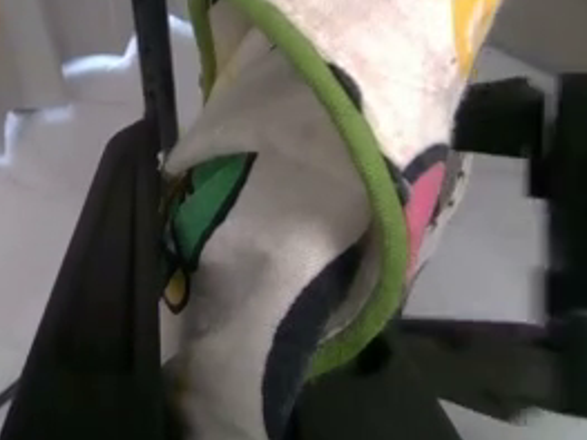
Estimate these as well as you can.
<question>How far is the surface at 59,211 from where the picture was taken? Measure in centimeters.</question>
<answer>About 139.6 centimeters from the camera.</answer>
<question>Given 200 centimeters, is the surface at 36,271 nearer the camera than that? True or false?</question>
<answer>True</answer>
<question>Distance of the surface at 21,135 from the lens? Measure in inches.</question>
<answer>58.5 inches.</answer>
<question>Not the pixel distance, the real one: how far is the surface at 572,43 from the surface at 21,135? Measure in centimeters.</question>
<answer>Just about 117.9 centimeters.</answer>
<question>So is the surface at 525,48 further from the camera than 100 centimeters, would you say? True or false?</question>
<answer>True</answer>
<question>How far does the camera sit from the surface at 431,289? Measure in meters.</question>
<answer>Maybe 1.383 meters.</answer>
